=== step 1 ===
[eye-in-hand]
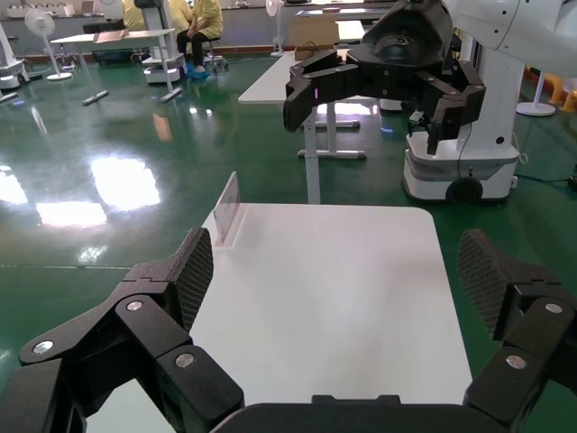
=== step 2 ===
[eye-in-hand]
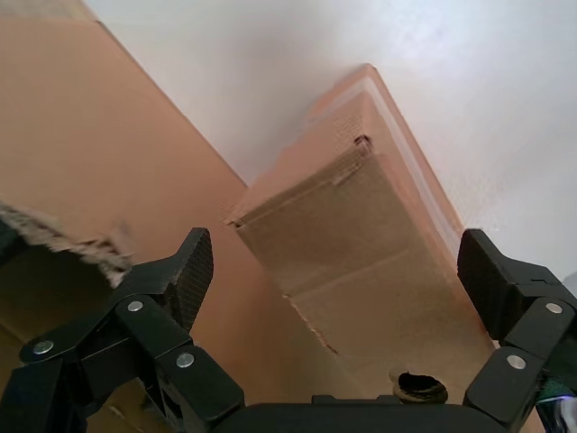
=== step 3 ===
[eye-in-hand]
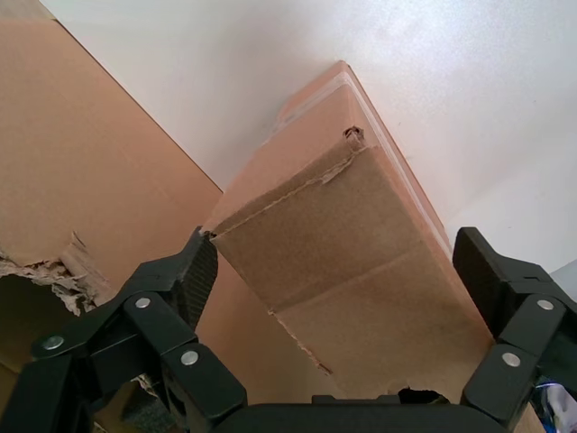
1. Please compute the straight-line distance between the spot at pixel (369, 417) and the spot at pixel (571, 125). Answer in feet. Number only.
1.1
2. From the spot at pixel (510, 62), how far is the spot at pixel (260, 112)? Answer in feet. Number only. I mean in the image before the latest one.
0.6
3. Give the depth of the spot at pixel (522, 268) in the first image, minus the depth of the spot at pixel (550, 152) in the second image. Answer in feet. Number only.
-0.6
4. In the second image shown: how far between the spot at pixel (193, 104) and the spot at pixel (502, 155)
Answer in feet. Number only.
0.9
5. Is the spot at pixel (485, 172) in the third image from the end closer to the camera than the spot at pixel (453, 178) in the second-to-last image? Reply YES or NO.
NO
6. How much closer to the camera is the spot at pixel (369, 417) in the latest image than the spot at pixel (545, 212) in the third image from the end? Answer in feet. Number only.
5.1
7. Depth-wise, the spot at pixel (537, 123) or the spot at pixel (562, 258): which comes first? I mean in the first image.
spot at pixel (562, 258)
